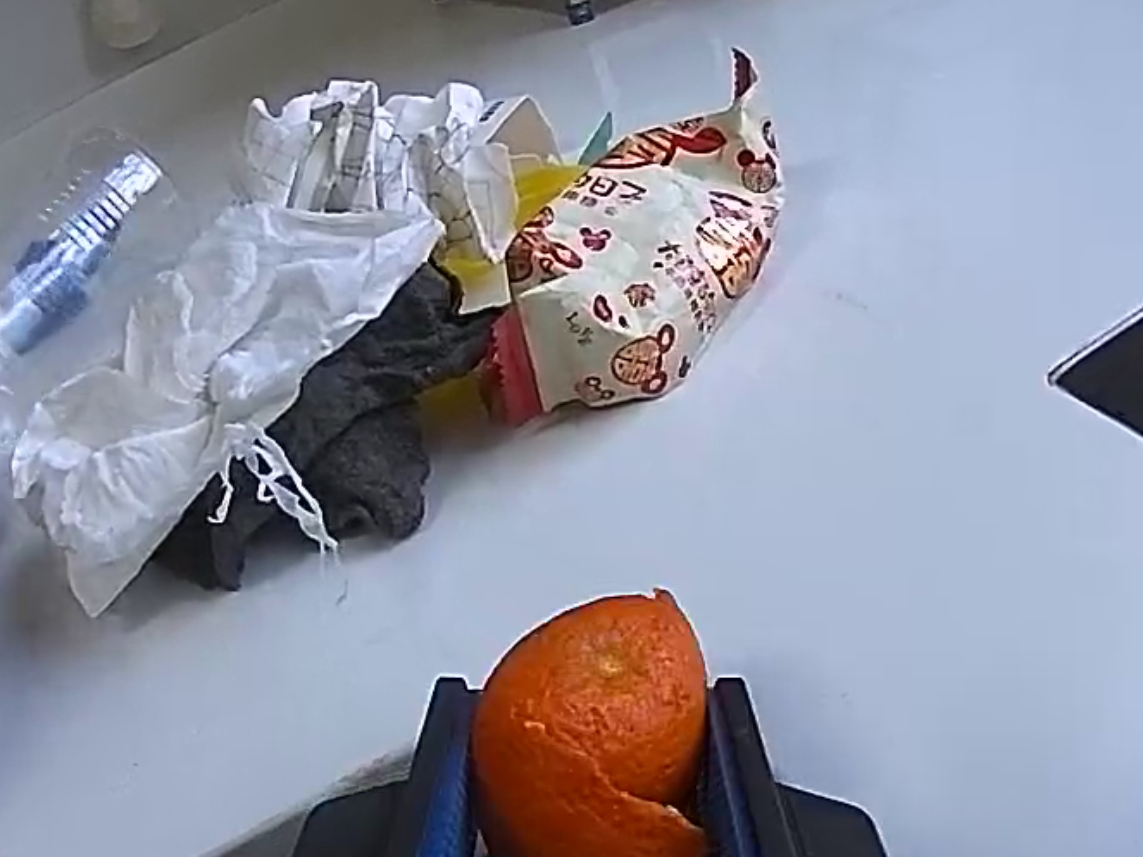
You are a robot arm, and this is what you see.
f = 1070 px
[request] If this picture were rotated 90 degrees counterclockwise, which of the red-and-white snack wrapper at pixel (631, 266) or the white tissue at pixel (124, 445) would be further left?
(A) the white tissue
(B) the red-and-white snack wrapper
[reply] (B) the red-and-white snack wrapper
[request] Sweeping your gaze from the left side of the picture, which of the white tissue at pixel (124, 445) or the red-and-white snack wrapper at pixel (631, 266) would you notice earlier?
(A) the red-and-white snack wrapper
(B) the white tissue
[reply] (B) the white tissue
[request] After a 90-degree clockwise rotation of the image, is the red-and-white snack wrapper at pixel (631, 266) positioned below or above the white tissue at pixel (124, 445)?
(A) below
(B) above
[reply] (A) below
